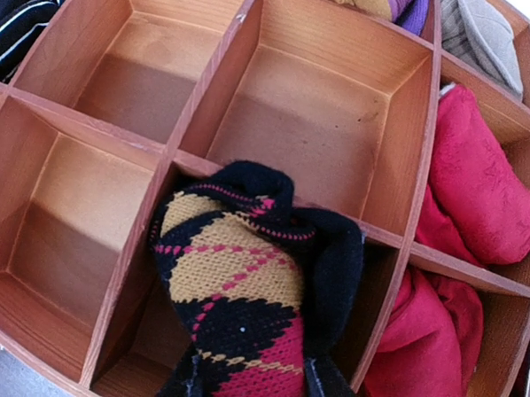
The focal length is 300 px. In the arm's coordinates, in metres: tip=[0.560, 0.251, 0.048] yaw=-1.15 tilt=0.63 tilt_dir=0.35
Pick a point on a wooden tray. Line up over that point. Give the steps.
Wooden tray: pixel (162, 77)
Going straight down, the gripper lands at: (255, 343)
Gap right in the picture ≈ -0.044 m
Gap up in the picture ≈ 0.119 m
Picture right, in the arm's axes = (cos(yaw), sin(yaw)) = (cos(-1.15), sin(-1.15)) = (0.408, -0.913)
Picture up, in the arm's axes = (-sin(yaw), cos(yaw)) = (0.913, 0.408)
Move = gap right × picture right + gap up × picture up = -0.044 × (0.408, -0.913) + 0.119 × (0.913, 0.408) = (0.091, 0.089) m
Goal = tip + move = (0.560, 0.251) + (0.091, 0.089) = (0.651, 0.340) m
Length of the move = √(0.091² + 0.089²) = 0.127 m
Lined up before moving (within 0.02 m)? 0.127 ≥ 0.02, so no
